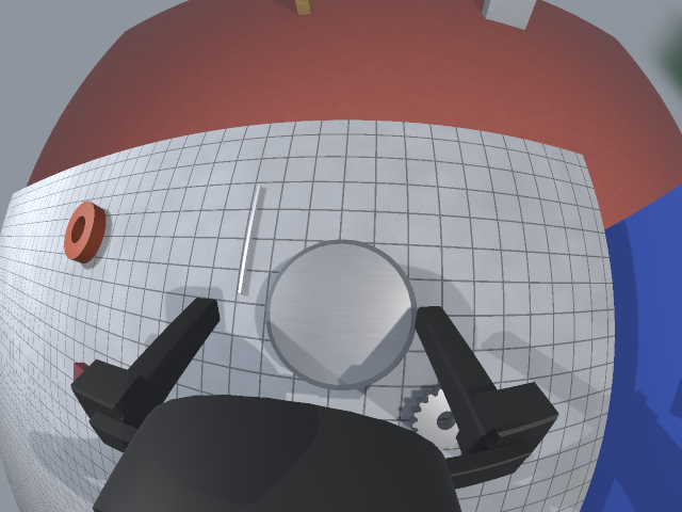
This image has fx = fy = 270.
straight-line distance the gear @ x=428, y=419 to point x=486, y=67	2.20m
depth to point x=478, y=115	1.32m
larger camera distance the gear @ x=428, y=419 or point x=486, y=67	point x=486, y=67
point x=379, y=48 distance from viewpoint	1.54m
